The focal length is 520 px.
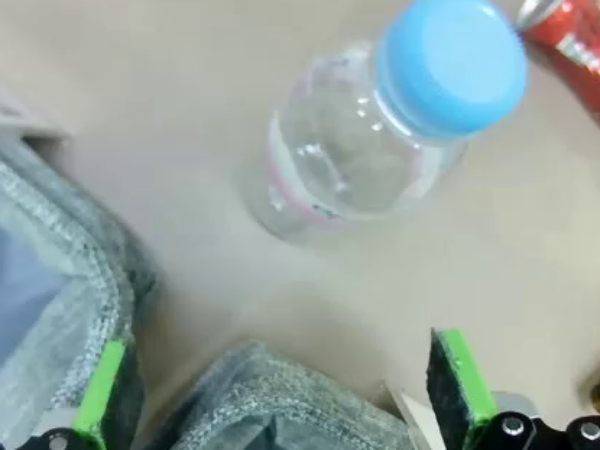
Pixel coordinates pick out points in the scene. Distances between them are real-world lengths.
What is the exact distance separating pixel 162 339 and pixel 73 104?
126mm

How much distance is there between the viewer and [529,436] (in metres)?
0.091

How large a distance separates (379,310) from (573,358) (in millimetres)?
135

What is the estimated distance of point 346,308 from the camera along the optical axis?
262mm

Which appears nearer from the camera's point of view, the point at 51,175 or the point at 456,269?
the point at 51,175

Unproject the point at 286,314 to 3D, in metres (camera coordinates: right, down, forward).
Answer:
(-0.006, 0.044, 0.256)

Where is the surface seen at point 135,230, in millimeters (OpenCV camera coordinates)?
(-80, 3, 246)

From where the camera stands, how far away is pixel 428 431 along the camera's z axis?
9.23 inches

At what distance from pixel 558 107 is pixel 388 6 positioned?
0.127m

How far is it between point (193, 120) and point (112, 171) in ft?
0.157

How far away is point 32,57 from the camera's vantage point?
0.243m

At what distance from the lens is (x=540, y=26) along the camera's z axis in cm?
26.8

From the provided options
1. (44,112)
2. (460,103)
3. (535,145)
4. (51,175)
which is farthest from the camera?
(535,145)

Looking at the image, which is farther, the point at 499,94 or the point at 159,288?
the point at 159,288

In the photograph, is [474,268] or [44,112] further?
[474,268]

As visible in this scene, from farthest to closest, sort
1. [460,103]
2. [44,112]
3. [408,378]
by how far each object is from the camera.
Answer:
1. [408,378]
2. [44,112]
3. [460,103]

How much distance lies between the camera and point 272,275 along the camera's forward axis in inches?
10.11

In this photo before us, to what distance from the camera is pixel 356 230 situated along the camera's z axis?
26.7cm

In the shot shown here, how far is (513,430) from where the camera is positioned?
0.094m

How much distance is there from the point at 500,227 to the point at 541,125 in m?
0.073

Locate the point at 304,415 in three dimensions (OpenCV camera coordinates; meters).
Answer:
(0.002, 0.064, 0.169)

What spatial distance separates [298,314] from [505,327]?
12.0 cm

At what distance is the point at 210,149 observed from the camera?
25.7cm
